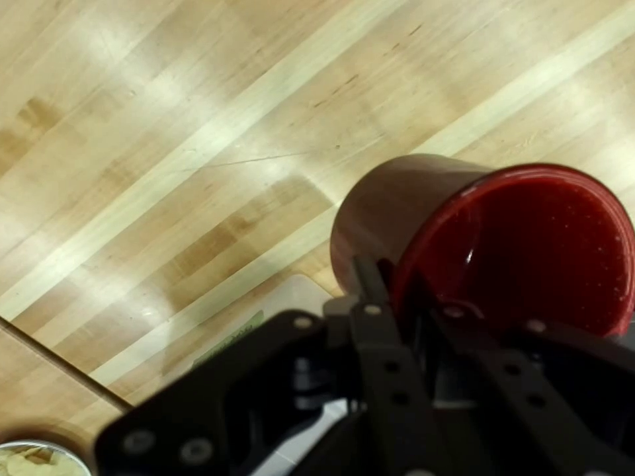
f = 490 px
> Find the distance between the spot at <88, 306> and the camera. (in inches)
19.6 inches
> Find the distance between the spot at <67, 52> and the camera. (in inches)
14.5 inches
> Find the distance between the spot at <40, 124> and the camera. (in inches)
15.6 inches
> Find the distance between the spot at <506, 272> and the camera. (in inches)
8.6 inches
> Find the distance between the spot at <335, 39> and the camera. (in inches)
14.8 inches
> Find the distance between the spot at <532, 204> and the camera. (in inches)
7.8 inches
